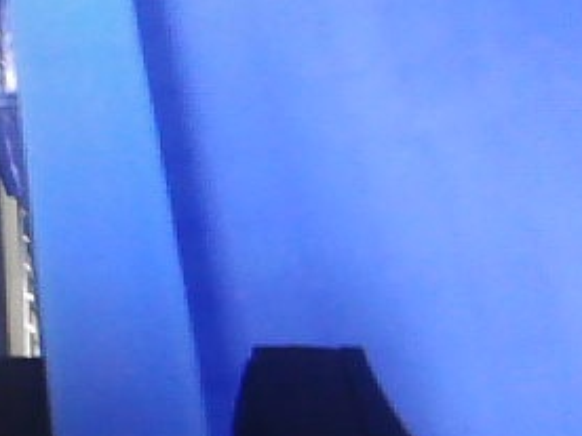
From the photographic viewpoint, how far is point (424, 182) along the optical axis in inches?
11.09

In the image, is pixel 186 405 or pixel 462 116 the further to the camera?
pixel 462 116

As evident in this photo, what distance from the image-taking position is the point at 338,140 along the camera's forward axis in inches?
11.41

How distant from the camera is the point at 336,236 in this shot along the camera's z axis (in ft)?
0.90

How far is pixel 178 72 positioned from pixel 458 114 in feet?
0.27

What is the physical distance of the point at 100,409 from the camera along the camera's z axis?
0.10 m

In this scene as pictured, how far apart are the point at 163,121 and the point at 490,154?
90 millimetres

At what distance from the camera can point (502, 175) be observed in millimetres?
282

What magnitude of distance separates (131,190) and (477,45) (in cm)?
20.8

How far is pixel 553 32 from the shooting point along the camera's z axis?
1.009ft

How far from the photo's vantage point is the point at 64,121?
118 mm

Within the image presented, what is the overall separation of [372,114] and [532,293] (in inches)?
2.64

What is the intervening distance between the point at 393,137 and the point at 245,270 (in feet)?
0.19

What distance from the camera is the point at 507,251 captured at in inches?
10.53

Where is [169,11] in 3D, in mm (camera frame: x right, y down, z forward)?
(-37, -64, 318)

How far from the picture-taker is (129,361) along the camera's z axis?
4.08 inches

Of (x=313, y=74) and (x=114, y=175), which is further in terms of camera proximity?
(x=313, y=74)

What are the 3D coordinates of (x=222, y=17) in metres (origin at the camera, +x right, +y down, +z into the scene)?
(-0.021, -0.062, 0.316)

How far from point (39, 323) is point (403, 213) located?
177mm

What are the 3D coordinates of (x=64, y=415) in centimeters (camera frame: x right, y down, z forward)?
(-2.1, 1.8, 9.6)
